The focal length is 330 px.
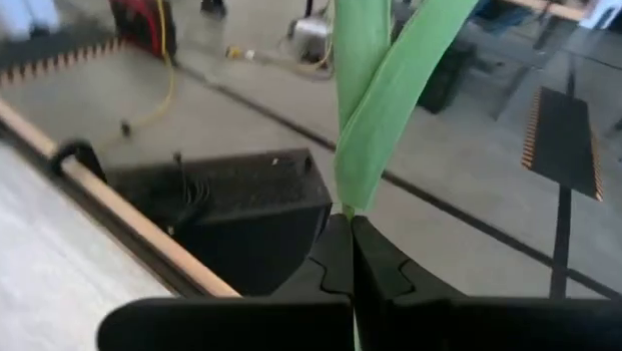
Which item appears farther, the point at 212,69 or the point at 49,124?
the point at 212,69

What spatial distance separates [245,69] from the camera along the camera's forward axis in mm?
2528

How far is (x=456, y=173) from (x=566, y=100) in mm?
1959

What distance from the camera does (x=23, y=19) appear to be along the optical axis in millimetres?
2447

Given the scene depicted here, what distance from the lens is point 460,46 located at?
2.126 meters

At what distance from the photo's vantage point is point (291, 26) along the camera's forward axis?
3.164m

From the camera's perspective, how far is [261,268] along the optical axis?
96.5 cm

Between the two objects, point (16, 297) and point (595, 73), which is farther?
point (595, 73)

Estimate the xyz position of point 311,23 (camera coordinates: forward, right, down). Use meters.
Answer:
(2.912, 0.001, -1.364)

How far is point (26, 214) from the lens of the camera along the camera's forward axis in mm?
462

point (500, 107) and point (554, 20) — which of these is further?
point (500, 107)

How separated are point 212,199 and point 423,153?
1611 mm

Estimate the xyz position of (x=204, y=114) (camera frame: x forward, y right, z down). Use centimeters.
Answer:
(207.5, -67.4, -38.4)

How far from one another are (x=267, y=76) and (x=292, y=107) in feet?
1.387

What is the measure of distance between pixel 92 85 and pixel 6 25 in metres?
1.006

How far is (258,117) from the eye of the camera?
2137 millimetres

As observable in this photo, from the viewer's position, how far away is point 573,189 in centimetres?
210.0

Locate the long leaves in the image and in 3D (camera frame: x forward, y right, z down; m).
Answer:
(370,124), at (0.112, 0.020, -0.017)
